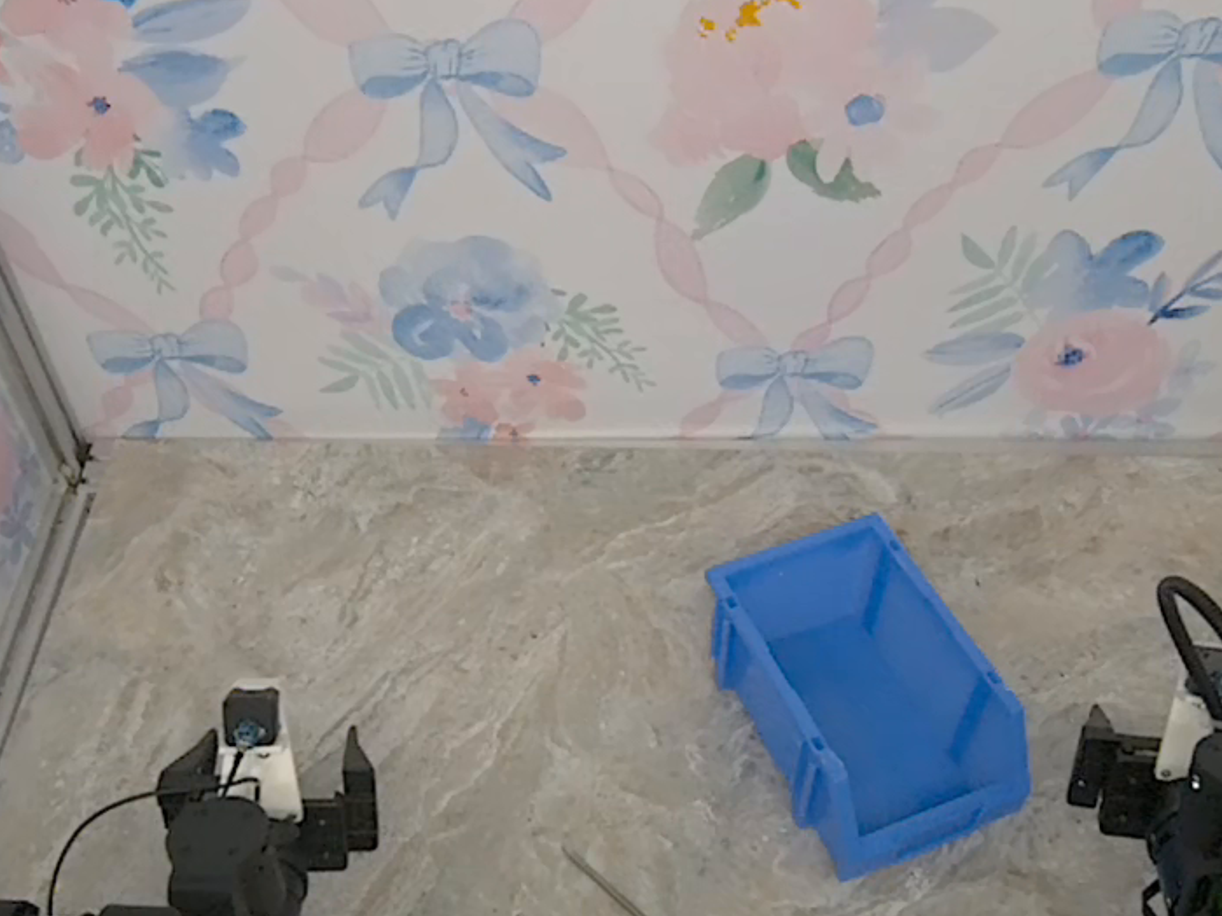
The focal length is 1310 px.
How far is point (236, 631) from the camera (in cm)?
109.8
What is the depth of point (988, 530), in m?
1.17
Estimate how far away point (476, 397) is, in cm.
121.8
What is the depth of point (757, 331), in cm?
117.0
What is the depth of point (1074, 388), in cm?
120.8
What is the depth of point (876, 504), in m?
1.19
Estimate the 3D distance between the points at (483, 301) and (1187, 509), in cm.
65.9
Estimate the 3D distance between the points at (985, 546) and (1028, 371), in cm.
17.4
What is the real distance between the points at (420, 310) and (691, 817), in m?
0.50
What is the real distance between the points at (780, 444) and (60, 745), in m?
0.69
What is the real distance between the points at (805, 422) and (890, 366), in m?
0.10
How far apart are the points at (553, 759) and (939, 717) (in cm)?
29.7
